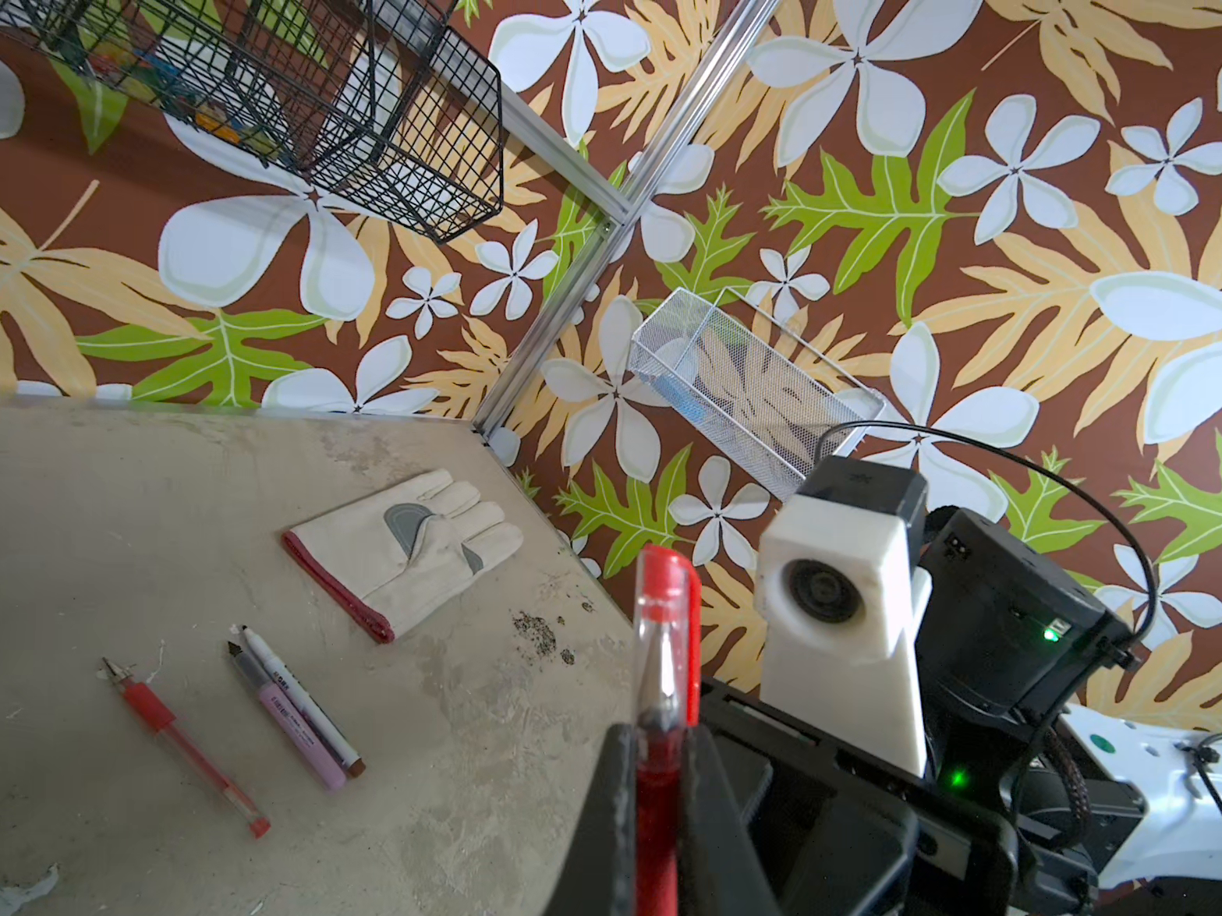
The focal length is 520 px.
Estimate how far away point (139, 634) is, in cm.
33.8
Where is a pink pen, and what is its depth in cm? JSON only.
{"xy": [317, 755], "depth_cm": 34.9}
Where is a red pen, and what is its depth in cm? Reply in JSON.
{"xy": [140, 696], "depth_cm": 31.0}
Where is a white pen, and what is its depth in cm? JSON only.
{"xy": [265, 654], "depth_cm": 37.2}
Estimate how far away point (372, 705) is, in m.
0.404
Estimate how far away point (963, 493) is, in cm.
60.0
